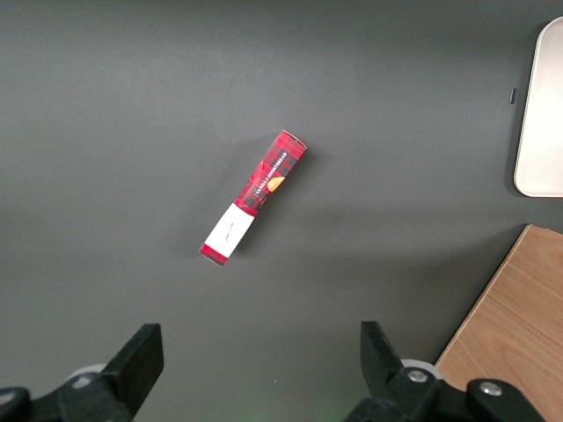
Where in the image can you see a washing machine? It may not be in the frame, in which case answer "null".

null

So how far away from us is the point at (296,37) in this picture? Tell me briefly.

About 50.1 cm.

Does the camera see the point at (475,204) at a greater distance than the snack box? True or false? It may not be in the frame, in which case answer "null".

True.

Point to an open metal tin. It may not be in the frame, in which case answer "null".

null

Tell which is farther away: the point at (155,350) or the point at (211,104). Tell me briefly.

The point at (211,104).

